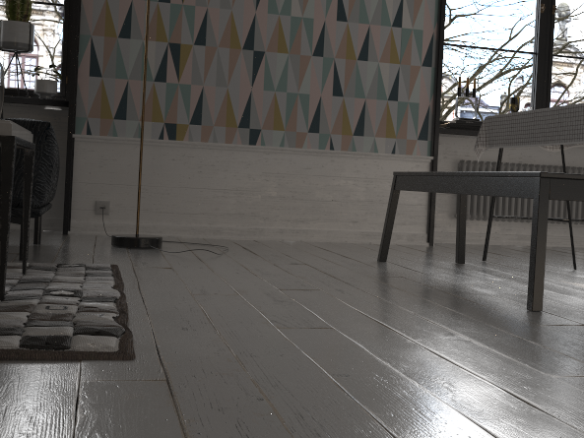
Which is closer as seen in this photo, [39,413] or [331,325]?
[39,413]

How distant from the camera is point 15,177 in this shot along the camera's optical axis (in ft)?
12.0

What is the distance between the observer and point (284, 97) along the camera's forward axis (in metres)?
5.55

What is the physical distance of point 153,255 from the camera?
4.18 m

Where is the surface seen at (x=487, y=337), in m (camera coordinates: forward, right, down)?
(2.26, 0.51, 0.31)

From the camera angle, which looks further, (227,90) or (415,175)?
(227,90)

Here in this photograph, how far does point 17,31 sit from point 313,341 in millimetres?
3700

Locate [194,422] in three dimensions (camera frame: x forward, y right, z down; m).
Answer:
(1.37, -0.15, 0.31)

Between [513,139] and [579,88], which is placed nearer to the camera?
[513,139]

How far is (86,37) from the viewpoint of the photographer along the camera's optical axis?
5288mm

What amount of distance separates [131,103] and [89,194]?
602mm

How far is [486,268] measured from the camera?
4.28 metres

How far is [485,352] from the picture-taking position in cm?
204

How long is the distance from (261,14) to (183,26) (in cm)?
49

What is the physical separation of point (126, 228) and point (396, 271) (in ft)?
6.76

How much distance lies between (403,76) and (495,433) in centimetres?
455

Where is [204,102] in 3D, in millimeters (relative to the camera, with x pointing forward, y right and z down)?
(5453, -541, -723)

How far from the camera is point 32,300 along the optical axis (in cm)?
238

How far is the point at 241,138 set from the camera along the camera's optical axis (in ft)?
18.1

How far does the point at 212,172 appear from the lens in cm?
548

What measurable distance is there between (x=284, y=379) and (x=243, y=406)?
233 millimetres

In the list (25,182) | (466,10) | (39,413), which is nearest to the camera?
(39,413)

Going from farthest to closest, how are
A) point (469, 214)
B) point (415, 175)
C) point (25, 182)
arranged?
point (469, 214) > point (415, 175) > point (25, 182)
